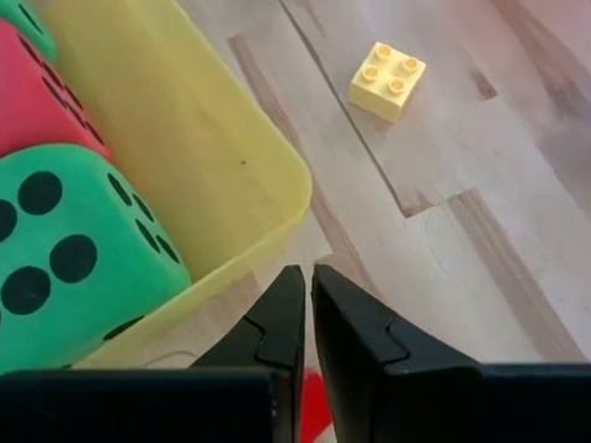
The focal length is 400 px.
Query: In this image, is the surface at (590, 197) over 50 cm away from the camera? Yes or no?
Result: no
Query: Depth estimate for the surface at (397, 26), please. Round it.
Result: 26 cm
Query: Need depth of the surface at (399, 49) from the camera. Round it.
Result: 25 cm
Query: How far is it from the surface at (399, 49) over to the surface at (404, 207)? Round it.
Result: 10 cm
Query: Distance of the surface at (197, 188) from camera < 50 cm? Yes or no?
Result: yes
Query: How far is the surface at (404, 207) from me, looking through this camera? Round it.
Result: 22 cm
